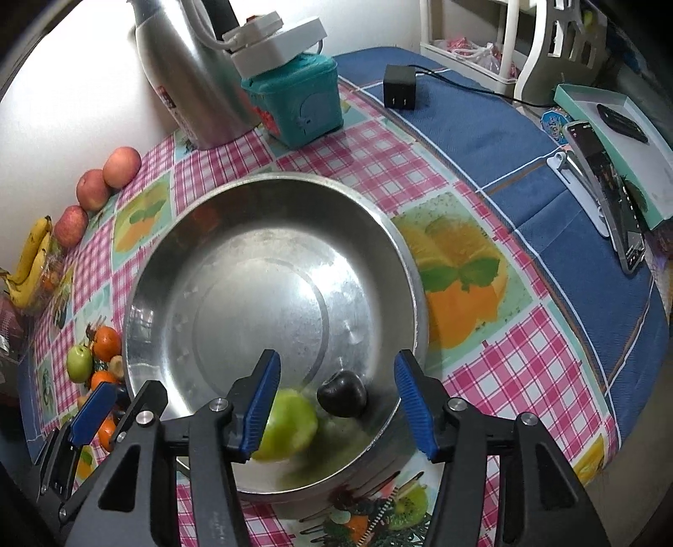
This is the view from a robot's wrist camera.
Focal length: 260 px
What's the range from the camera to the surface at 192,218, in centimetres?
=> about 19.5 centimetres
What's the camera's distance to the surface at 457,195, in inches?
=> about 7.6 inches
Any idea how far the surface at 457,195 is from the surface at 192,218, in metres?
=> about 0.230 metres
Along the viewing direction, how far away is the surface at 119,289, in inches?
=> about 8.9 inches
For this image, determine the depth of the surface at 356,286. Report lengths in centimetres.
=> about 17.9 centimetres
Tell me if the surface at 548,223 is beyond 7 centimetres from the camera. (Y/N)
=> Y
